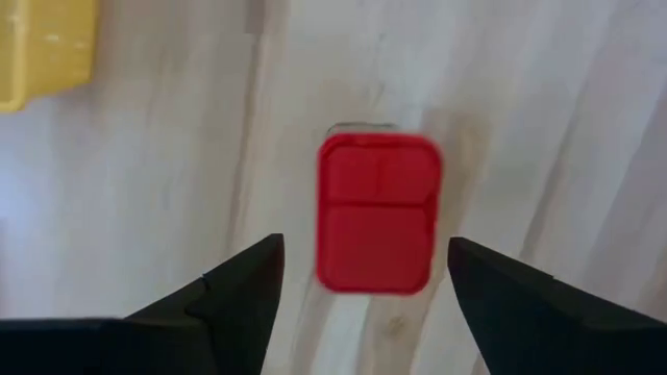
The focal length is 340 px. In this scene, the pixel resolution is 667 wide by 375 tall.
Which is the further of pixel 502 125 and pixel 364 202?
pixel 502 125

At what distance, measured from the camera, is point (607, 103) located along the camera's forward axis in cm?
19.4

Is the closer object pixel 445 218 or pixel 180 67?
pixel 180 67

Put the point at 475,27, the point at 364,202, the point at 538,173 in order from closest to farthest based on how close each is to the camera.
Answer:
the point at 364,202 < the point at 475,27 < the point at 538,173

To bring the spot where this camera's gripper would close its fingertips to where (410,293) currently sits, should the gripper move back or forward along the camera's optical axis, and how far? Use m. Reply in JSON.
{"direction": "forward", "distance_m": 0.026}

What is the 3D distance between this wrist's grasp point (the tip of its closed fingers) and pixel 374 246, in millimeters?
21

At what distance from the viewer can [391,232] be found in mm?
128

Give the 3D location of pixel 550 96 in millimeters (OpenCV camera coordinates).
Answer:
(124, -54, 193)

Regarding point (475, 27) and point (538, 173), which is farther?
point (538, 173)

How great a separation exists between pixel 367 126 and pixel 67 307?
0.234 metres

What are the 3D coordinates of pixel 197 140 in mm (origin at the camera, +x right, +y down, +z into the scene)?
(-82, -30, 199)

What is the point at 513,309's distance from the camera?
0.243 feet

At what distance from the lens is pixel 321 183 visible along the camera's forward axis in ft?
0.414

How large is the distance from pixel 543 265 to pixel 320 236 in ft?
0.558

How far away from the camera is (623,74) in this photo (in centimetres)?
19.0

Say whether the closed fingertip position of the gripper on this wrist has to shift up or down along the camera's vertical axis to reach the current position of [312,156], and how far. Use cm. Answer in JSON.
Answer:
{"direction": "up", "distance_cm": 3.9}

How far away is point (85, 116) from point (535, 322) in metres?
0.236

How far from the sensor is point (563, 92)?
192 mm

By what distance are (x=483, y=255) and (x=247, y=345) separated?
2.50 inches

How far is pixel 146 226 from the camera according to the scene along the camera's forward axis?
21.2 cm

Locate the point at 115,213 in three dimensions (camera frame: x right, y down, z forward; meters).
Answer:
(-0.139, 0.014, 0.210)

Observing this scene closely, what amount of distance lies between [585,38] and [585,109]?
39 millimetres

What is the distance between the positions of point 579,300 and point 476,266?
0.026 metres

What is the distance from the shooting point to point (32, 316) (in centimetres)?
22.8

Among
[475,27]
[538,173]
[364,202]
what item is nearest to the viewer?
[364,202]

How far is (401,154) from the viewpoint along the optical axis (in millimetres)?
122

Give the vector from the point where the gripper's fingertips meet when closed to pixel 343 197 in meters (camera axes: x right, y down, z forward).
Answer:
(-0.008, -0.017, 0.016)
